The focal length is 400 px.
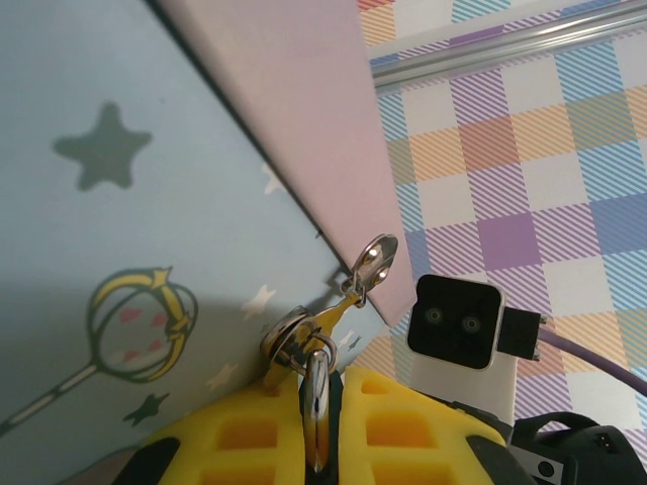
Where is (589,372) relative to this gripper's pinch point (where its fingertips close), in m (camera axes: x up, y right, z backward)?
(-0.162, 0.416, -0.509)

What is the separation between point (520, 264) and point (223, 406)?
26.88 inches

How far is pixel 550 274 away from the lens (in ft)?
2.105

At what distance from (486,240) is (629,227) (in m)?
0.211

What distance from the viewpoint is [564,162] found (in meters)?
0.657

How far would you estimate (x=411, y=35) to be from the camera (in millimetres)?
652

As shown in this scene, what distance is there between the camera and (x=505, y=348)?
19.1 centimetres

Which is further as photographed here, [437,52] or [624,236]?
[437,52]

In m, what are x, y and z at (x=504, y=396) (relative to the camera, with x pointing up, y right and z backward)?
(-0.074, 0.090, -0.190)

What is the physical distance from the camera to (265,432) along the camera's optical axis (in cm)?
7.0

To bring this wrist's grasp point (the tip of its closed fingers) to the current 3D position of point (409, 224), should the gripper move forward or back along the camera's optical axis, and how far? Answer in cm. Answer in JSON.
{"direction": "forward", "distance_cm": 61.9}

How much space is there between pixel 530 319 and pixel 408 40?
608 millimetres

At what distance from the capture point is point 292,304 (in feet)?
0.291

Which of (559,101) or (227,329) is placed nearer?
(227,329)

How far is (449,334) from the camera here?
0.639ft

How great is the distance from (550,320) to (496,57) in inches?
17.95

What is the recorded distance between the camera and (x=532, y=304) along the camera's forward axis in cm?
64.3

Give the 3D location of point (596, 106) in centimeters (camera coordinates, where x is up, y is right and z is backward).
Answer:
(22.8, 46.4, -65.3)

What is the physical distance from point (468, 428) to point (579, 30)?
80.3 cm

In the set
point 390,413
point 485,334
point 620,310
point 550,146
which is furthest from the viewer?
point 550,146

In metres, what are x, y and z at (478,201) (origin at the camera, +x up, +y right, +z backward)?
(0.073, 0.279, -0.686)

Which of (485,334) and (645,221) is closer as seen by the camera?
(485,334)

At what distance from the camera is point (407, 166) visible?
72.6 centimetres

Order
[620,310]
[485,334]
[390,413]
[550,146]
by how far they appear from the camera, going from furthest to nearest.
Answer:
1. [550,146]
2. [620,310]
3. [485,334]
4. [390,413]

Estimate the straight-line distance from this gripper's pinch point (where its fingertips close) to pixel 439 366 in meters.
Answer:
0.125

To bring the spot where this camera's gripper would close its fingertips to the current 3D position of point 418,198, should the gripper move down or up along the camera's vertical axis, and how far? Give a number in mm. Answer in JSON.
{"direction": "up", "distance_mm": 117}
